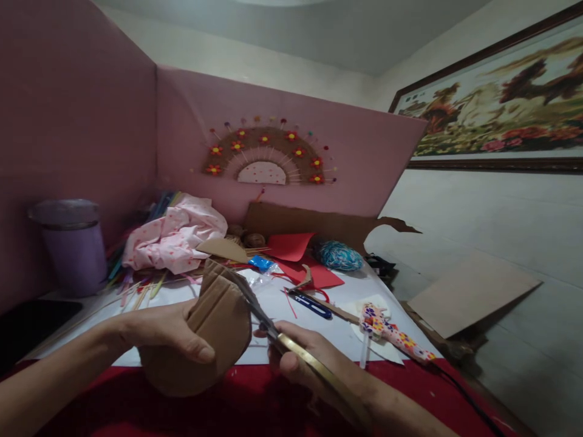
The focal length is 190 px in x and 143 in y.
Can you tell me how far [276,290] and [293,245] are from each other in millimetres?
205

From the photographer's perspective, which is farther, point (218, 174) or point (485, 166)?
point (485, 166)

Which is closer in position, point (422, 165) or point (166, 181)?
point (166, 181)

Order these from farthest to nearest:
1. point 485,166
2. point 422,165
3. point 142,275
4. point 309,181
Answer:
point 422,165 → point 485,166 → point 309,181 → point 142,275

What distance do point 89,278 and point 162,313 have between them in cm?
21.9

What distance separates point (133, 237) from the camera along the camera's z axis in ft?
1.204

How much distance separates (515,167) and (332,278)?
1.357 meters

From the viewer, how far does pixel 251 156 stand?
1.824ft

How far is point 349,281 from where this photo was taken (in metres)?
0.555

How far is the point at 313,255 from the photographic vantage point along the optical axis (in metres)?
0.663

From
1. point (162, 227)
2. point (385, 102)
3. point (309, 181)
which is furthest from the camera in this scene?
point (385, 102)

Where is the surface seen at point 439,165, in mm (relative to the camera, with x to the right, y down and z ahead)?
(1013, -489, 1451)

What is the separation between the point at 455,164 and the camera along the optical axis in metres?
1.373

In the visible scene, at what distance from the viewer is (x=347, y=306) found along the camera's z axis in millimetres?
440

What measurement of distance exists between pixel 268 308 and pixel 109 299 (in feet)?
0.968

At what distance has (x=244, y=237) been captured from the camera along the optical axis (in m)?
0.630

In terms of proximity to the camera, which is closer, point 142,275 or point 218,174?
point 142,275

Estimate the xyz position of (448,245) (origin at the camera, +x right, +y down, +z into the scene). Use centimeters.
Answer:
(104.1, 24.4, 140.8)

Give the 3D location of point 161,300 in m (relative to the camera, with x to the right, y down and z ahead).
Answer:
(-0.247, 0.209, 0.333)

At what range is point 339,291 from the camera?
0.491 metres

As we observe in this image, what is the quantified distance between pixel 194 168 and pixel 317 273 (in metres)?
0.549

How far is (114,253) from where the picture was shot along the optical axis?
371 millimetres

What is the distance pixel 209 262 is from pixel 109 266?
0.269 m
